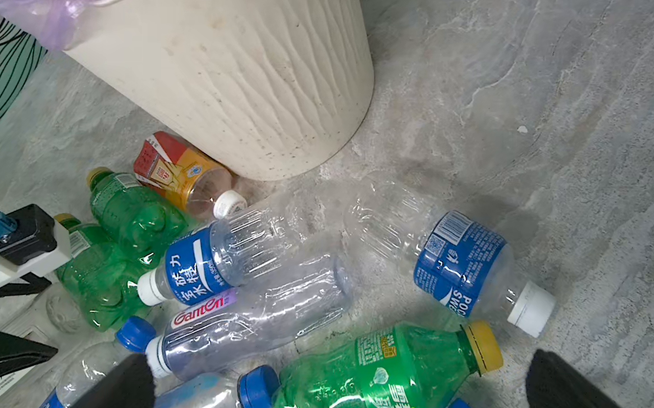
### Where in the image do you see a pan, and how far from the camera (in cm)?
I don't see the pan anywhere in the frame.

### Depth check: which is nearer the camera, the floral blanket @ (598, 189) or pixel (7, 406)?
I can't find the floral blanket in this picture.

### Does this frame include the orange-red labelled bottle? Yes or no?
yes

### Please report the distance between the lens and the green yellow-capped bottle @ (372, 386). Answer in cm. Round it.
26 cm

